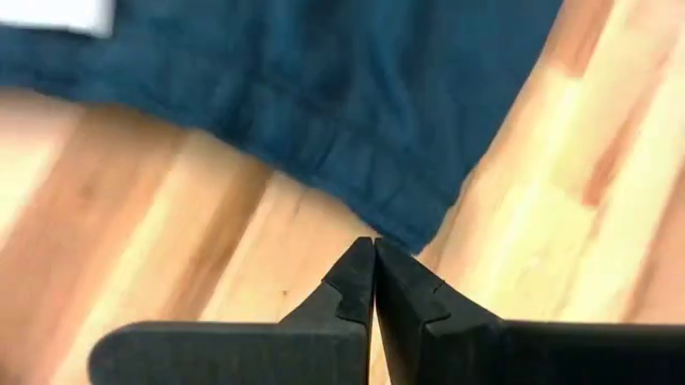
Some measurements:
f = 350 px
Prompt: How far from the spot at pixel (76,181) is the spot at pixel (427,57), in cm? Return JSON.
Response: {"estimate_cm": 17.3}

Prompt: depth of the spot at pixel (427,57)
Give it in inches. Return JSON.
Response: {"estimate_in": 7.0}

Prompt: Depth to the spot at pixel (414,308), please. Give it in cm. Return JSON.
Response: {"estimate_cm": 6.5}

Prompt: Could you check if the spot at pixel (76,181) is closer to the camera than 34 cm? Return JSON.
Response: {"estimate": true}

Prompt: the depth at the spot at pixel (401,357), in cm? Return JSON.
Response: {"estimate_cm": 7.6}

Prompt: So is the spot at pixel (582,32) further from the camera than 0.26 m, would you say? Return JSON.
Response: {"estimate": false}

